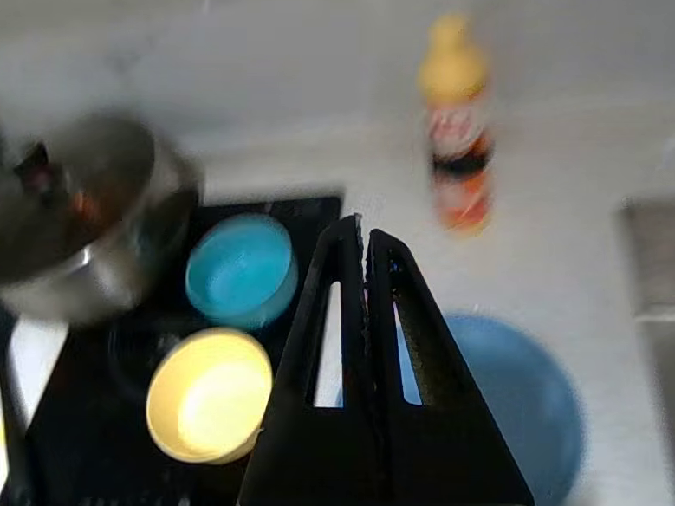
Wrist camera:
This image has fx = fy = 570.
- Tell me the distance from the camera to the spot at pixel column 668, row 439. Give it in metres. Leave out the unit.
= 0.461
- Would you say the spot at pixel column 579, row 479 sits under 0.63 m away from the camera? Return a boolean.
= true
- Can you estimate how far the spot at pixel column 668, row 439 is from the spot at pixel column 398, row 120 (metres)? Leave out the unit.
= 0.435
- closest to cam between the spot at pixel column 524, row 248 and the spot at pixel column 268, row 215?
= spot at pixel column 524, row 248
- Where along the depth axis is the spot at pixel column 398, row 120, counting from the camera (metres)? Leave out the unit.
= 0.695
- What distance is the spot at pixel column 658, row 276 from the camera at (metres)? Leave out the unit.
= 0.552
